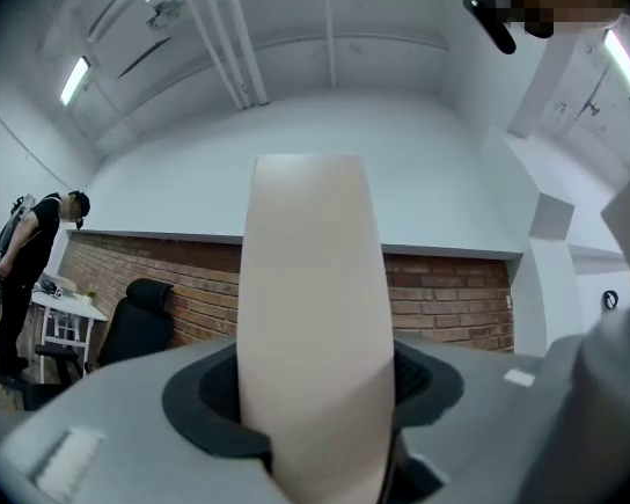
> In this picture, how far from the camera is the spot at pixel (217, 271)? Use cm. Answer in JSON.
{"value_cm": 84.3}
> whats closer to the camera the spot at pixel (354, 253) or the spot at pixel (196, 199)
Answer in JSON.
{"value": "spot at pixel (354, 253)"}
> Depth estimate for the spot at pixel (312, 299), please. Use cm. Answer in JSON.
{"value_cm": 7.8}
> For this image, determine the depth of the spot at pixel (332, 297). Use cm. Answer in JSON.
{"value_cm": 7.8}
